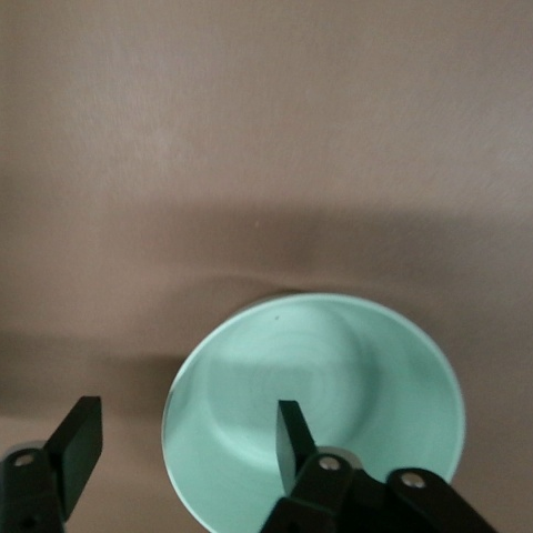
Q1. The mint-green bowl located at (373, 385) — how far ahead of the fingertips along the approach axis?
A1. 43 mm

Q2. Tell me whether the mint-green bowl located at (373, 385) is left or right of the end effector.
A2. right

